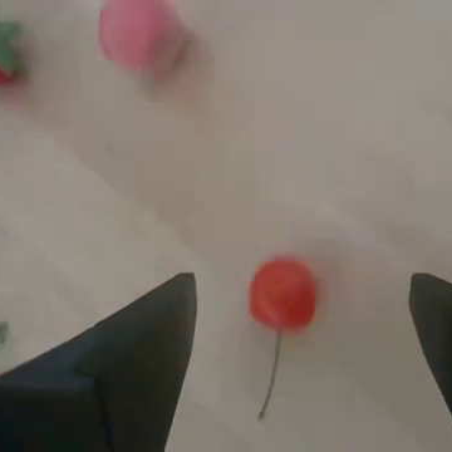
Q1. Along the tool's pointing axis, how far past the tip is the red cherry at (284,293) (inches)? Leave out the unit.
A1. 1.0

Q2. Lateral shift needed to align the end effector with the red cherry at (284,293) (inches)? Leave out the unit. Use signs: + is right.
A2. -0.3

